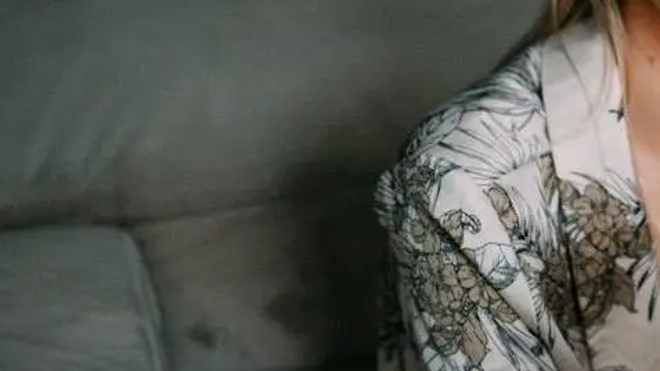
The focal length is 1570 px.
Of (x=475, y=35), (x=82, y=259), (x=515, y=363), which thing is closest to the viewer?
(x=515, y=363)

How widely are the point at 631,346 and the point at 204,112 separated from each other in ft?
1.66

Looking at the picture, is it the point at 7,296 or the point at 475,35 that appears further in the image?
the point at 475,35

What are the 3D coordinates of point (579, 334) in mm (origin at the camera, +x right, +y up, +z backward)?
(182, -110, -1140)

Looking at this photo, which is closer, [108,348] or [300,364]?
[108,348]

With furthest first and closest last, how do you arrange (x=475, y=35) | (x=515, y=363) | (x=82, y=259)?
(x=475, y=35)
(x=82, y=259)
(x=515, y=363)

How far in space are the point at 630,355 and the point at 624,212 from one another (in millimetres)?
106

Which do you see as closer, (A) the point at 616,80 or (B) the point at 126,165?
(A) the point at 616,80

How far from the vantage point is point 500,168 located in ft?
3.55

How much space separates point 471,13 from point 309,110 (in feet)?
0.85

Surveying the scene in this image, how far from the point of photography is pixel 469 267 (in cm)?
105

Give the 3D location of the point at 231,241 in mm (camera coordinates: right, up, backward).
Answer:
(-87, -50, -1418)

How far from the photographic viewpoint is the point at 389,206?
1.09 meters

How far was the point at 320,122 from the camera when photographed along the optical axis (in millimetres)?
1442

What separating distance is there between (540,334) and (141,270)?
38 cm

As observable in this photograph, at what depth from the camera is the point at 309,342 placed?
143 centimetres

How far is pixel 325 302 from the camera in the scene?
1.42 metres

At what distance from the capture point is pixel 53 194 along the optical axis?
1423mm

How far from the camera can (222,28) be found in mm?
1598

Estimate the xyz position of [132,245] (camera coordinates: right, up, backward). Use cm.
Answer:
(-16, -5, -133)

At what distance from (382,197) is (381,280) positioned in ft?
0.58

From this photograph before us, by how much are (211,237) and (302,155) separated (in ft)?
0.36

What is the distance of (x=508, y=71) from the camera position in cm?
114
